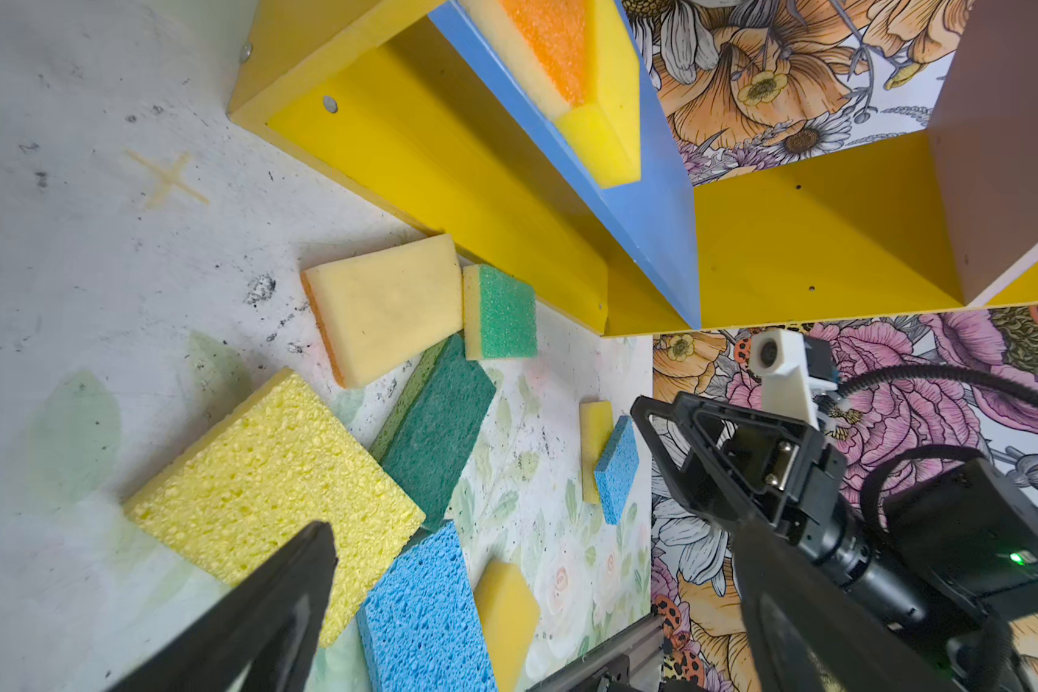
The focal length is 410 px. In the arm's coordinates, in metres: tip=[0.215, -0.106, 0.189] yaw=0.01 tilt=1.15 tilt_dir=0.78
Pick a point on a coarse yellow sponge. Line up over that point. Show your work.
Coarse yellow sponge: pixel (277, 469)
Where the gripper would land: (209, 486)
Error right in the picture ~ 0.025 m
Error up in the picture ~ 0.004 m
Picture right, in the arm's axes = (cos(yaw), sin(yaw)) = (cos(0.01), sin(0.01)) = (1.000, 0.010)
Picture up, in the arm's axes = (-sin(yaw), cos(yaw)) = (-0.010, 1.000)
Move = error right * picture right + error up * picture up = 0.025 * (1.000, 0.010) + 0.004 * (-0.010, 1.000) = (0.025, 0.004) m
New position = tip + move = (0.215, -0.106) + (0.025, 0.004) = (0.240, -0.102) m
Length of the move = sqrt(0.025**2 + 0.004**2) = 0.025 m
Lined up before the move (within 0.02 m)? 0.025 >= 0.02, so no
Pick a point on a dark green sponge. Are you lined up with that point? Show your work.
Dark green sponge: pixel (431, 444)
Where the gripper would land: (209, 486)
Error right in the picture ~ 0.133 m
Error up in the picture ~ 0.009 m
Picture right, in the arm's axes = (cos(yaw), sin(yaw)) = (cos(0.01), sin(0.01)) = (1.000, 0.010)
Picture up, in the arm's axes = (-sin(yaw), cos(yaw)) = (-0.010, 1.000)
Move = error right * picture right + error up * picture up = 0.133 * (1.000, 0.010) + 0.009 * (-0.010, 1.000) = (0.133, 0.010) m
New position = tip + move = (0.215, -0.106) + (0.133, 0.010) = (0.348, -0.096) m
Length of the move = sqrt(0.133**2 + 0.010**2) = 0.133 m
Lined up (within 0.02 m)? 0.133 >= 0.02, so no
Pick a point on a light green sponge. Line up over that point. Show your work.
Light green sponge: pixel (496, 297)
Where the gripper would land: (209, 486)
Error right in the picture ~ 0.178 m
Error up in the picture ~ 0.116 m
Picture right, in the arm's axes = (cos(yaw), sin(yaw)) = (cos(0.01), sin(0.01)) = (1.000, 0.010)
Picture up, in the arm's axes = (-sin(yaw), cos(yaw)) = (-0.010, 1.000)
Move = error right * picture right + error up * picture up = 0.178 * (1.000, 0.010) + 0.116 * (-0.010, 1.000) = (0.177, 0.118) m
New position = tip + move = (0.215, -0.106) + (0.177, 0.118) = (0.392, 0.012) m
Length of the move = sqrt(0.177**2 + 0.118**2) = 0.213 m
Lined up before the move (within 0.02 m)? 0.213 >= 0.02, so no
